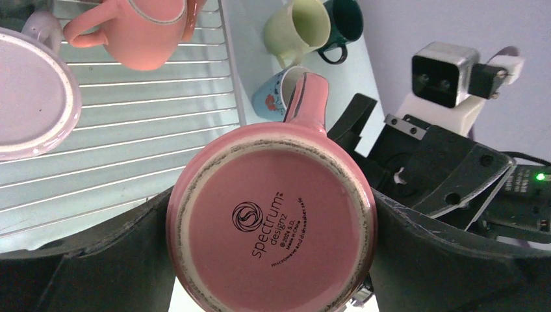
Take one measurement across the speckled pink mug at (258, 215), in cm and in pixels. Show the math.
Physical size: about 7.7 cm
Endpoints: (170, 251), (362, 174)
Size in the image = sqrt((362 - 170)^2 + (251 - 174)^2) = 207 px
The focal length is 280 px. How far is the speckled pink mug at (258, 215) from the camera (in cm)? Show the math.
Depth = focal length * physical size / size in the image = 280 * 7.7 / 207 = 10.4 cm
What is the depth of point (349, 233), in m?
0.104
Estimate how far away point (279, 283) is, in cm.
10.4
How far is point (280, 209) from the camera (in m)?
0.103
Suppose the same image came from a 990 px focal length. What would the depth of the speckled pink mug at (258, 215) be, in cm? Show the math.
Depth = focal length * physical size / size in the image = 990 * 7.7 / 207 = 36.8 cm
